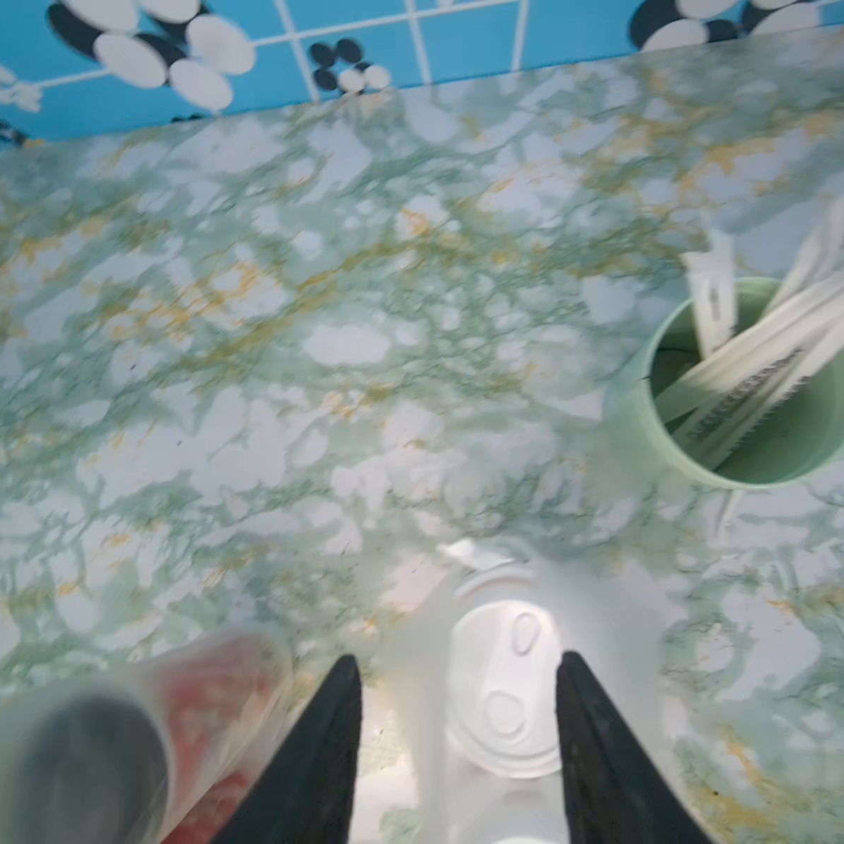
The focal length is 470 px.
Operator: To point the jaws dead-on at the white lid at [509, 695], how much should they move horizontally and vertically in the tool frame? Answer in a sentence.
Robot: Shift 1in right and 4in down.
Operator: Still short of the white lid at [509, 695] after the jaws advance 1.3in straight ahead? Answer yes or no.
Robot: yes
